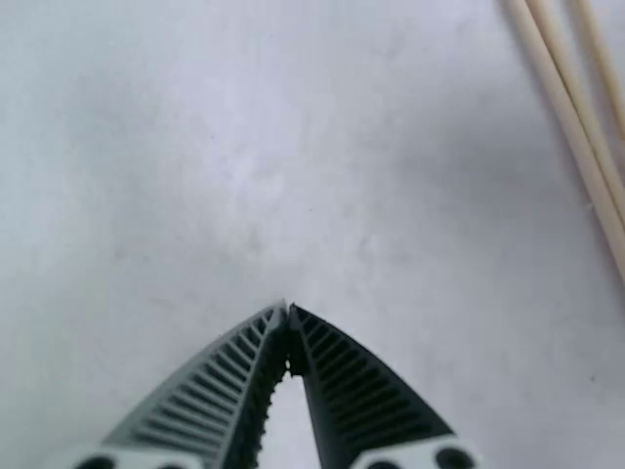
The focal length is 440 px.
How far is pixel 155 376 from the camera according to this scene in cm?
16.9

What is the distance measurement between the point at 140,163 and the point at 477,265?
0.14m

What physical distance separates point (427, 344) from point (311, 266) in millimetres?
50

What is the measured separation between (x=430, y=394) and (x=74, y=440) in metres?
0.14

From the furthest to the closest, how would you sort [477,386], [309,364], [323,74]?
[323,74]
[477,386]
[309,364]

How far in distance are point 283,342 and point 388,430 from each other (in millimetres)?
47

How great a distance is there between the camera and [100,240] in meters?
0.18

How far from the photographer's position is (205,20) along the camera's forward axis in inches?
7.38

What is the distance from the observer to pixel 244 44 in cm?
18.3

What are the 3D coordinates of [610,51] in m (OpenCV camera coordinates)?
(0.109, -0.067, 0.161)

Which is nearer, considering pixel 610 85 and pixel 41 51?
pixel 610 85

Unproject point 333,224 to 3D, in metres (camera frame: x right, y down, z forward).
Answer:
(0.008, -0.004, 0.167)

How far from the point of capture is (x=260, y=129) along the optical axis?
17.7 cm

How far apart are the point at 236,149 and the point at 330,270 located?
61 millimetres

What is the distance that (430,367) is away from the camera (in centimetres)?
15.6

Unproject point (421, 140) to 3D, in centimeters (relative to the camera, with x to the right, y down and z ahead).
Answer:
(4.1, -3.6, 16.7)

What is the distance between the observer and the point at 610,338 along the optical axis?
0.15m

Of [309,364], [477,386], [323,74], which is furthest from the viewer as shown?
[323,74]

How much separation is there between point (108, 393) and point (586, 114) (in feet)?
0.67

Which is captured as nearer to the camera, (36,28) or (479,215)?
(479,215)

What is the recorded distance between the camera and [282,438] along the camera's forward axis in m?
0.16

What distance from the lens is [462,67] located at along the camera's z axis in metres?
0.17

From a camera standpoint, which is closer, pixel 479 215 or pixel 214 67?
pixel 479 215
